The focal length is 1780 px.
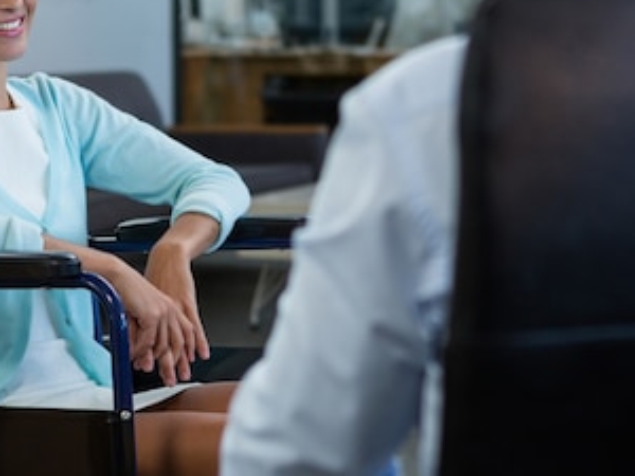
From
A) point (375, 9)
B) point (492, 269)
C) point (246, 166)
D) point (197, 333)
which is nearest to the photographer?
point (492, 269)

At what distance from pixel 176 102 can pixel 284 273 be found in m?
2.03

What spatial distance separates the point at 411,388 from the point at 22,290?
41.3 inches

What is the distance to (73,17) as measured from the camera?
25.6 ft

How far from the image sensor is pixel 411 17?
771 cm

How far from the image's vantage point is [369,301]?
1000 millimetres

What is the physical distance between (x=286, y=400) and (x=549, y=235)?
207 mm

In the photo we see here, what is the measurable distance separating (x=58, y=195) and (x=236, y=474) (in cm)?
110

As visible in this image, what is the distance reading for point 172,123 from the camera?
7.96 meters

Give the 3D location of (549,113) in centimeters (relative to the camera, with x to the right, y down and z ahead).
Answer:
(12, -6, 92)

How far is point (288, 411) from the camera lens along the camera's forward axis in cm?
105

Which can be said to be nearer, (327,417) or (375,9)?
(327,417)

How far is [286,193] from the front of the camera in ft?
18.1

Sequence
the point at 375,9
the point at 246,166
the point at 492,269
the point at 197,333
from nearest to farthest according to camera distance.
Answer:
the point at 492,269
the point at 197,333
the point at 246,166
the point at 375,9

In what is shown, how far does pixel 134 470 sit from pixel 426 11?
6.00m

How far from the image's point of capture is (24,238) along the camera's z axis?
76.9 inches

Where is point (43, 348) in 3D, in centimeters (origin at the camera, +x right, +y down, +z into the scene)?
(-32, 13, 206)

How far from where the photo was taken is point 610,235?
36.9 inches

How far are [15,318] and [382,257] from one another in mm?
1109

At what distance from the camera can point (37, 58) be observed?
7.89m

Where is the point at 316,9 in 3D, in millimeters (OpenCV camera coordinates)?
(-5, -997, 7792)

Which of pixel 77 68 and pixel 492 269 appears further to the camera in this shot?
pixel 77 68

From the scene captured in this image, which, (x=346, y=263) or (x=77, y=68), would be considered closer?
(x=346, y=263)
